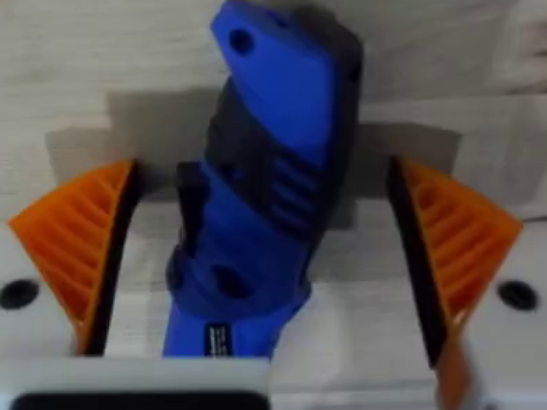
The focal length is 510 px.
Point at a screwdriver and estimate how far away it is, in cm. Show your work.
Location: (262, 175)
Edge pixels: (183, 163), (337, 198)
Apparent span = sqrt((337 - 183)^2 + (198 - 163)^2) = 158 px
Real span ≈ 5.8 cm
Depth = focal length * real span / apparent span = 510 * 5.8 / 158 = 18.7 cm
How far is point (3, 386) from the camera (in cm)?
10.9
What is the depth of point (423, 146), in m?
0.194
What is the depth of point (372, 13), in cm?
16.8
